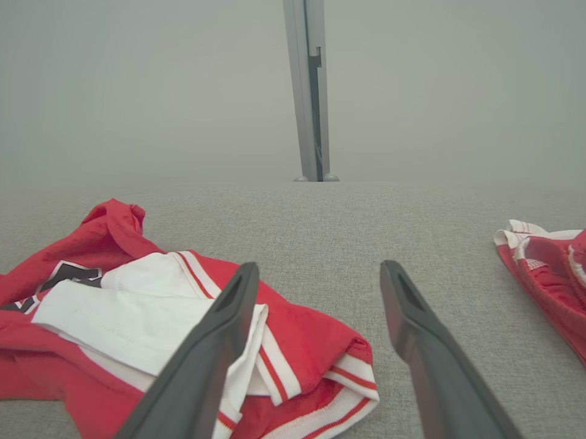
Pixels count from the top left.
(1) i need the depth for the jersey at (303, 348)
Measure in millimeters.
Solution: It's roughly 172 mm from the lens.
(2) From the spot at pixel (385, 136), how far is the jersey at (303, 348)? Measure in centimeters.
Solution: I'd say 57.7 cm.
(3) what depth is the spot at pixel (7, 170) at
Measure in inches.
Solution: 33.9 in.
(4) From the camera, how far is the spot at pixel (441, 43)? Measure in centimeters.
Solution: I'd say 54.8 cm.
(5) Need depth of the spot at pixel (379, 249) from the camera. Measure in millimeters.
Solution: It's roughly 274 mm from the lens.
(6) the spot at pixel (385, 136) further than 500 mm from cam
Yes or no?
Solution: yes
